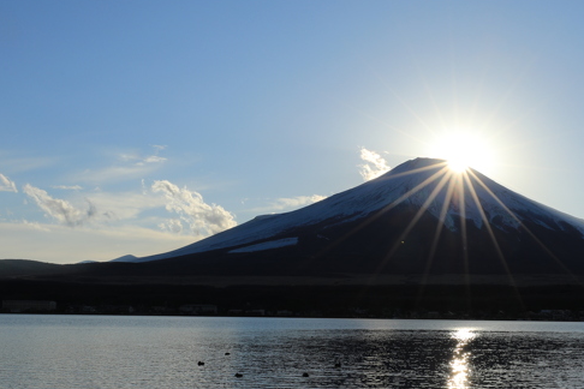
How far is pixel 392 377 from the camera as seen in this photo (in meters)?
43.4

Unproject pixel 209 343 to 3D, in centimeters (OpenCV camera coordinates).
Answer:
(-778, 1443, 7149)

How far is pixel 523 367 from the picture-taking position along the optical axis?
48655 millimetres

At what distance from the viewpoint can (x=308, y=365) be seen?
50146 millimetres

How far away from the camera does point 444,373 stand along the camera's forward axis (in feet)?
148

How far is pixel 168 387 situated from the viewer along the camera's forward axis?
37412 mm

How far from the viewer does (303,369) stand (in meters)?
47.7

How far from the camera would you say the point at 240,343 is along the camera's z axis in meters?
71.5

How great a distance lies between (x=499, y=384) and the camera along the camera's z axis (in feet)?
129

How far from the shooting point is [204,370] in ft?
151

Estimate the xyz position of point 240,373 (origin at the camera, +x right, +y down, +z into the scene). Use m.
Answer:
(-2.97, 10.61, 43.52)
